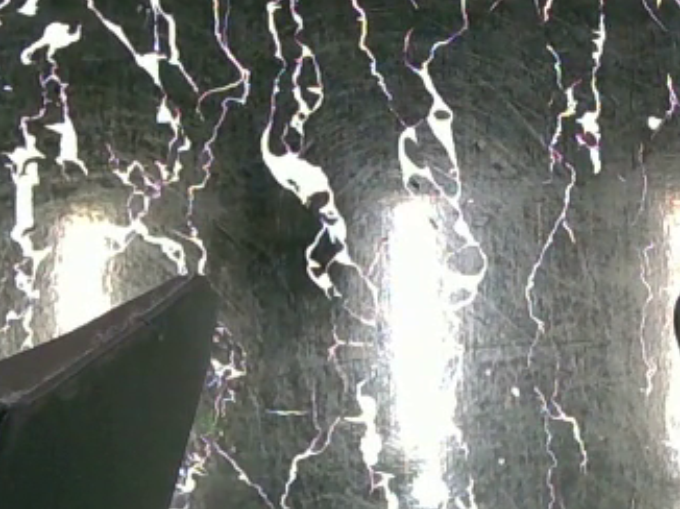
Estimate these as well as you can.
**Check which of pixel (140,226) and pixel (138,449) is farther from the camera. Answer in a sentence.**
That would be pixel (140,226).

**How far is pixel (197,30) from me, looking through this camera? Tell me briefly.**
Looks like 32.0 centimetres.

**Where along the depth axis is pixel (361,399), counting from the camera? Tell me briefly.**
33.8 centimetres, roughly.

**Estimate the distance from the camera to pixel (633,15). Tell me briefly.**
Looks like 33.9 centimetres.

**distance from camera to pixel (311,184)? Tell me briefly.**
Close to 32.9 centimetres.

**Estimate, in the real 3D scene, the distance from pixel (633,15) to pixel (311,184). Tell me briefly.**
Best guess: 16.0 centimetres.

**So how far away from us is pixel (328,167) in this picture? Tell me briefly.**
Maybe 32.9 centimetres.

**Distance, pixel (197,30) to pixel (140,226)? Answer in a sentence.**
I get 7.9 centimetres.

